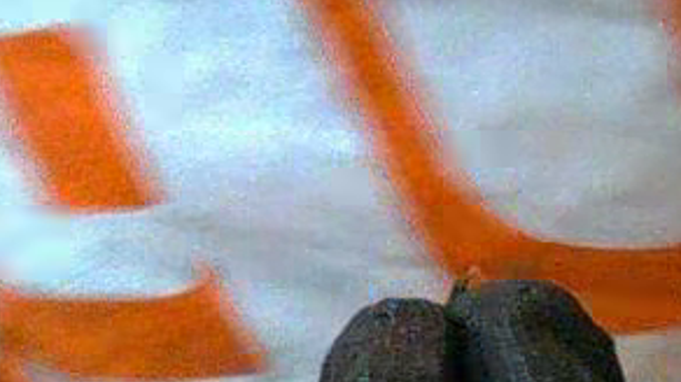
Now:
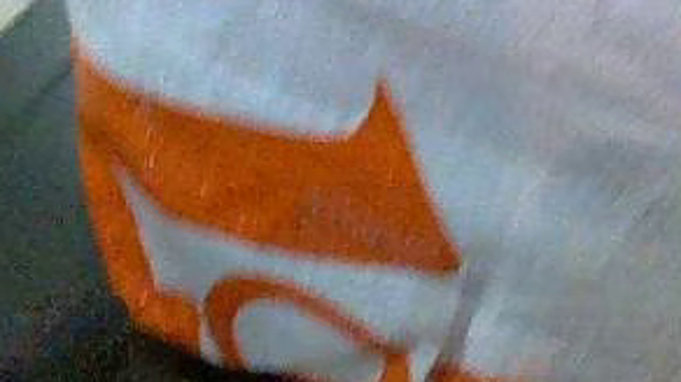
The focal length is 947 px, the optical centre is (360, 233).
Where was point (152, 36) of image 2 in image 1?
[58, 256]
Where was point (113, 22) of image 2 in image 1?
[28, 252]
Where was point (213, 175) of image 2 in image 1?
[106, 340]
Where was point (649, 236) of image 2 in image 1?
hidden
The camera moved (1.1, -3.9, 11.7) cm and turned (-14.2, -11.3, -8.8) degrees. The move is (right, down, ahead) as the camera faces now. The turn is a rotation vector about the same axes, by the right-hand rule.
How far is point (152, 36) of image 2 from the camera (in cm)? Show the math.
Same point in image 1: (58, 256)
Lens distortion: small
Without the rotation = (58, 256) rotated by (14.2, 11.3, 8.8) degrees = (266, -10)
Disparity in x = 266 - 152 = 114 px
Pixels from centre = 266 - 360 = -94 px
Depth = (focal length × move right - pixels from centre × move ahead) / disparity = (947 × 1.1 - (-94) × 11.7) / 114 = (1041.7 - (-1099.8)) / 114 = 2141.5 / 114 = 18.8 cm
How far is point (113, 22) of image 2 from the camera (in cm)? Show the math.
Same point in image 1: (28, 252)
Lens distortion: small
Without the rotation = (28, 252) rotated by (14.2, 11.3, 8.8) degrees = (239, -18)
Disparity in x = 239 - 113 = 126 px
Pixels from centre = 239 - 360 = -121 px
Depth = (focal length × move right - pixels from centre × move ahead) / disparity = (947 × 1.1 - (-121) × 11.7) / 126 = (1041.7 - (-1415.7)) / 126 = 2457.4 / 126 = 19.5 cm
